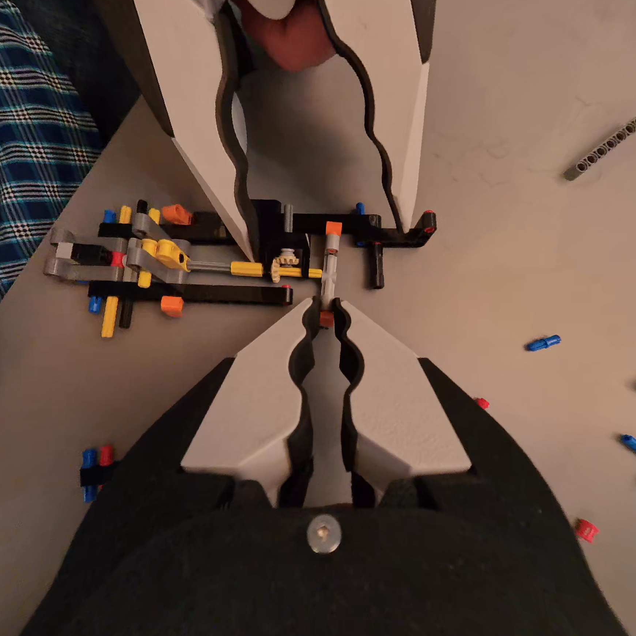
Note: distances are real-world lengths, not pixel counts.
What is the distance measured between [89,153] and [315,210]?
5.91 inches

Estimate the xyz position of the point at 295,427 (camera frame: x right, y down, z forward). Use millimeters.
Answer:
(-5, 27, 70)

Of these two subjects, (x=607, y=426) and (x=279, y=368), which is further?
(x=607, y=426)

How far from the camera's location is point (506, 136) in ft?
0.594

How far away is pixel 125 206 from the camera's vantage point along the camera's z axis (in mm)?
164

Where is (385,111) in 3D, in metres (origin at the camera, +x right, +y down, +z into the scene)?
(0.026, -0.077, 0.114)

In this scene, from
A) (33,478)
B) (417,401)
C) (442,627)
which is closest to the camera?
(442,627)

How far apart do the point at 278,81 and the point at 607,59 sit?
0.210m

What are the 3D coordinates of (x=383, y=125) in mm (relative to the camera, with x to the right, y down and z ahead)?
(26, -74, 116)

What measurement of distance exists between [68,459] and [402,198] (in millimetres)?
207

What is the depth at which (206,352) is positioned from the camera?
0.160m

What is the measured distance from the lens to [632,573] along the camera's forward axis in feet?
0.462

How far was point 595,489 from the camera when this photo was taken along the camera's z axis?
0.148m

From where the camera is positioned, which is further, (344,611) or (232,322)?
(232,322)

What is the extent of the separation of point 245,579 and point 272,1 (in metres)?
0.179

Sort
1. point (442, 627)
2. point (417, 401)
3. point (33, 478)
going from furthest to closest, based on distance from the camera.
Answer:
point (33, 478) → point (417, 401) → point (442, 627)

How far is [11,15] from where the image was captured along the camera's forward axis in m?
0.177

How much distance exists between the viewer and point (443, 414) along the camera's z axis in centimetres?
7.4

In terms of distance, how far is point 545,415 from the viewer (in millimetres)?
154

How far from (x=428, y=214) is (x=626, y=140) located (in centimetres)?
15.0

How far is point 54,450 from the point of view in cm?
15.2

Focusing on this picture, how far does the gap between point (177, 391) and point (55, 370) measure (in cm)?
6.4
